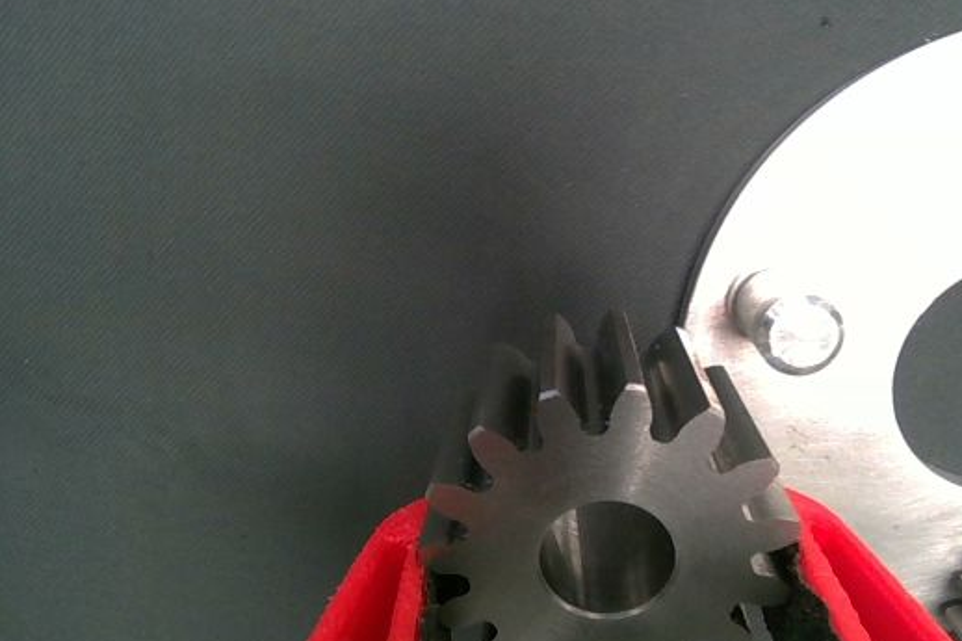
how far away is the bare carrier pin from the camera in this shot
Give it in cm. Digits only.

13.0

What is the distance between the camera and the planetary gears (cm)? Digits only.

8.9

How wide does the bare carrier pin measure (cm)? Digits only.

1.4

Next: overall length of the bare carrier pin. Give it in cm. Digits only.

2.3

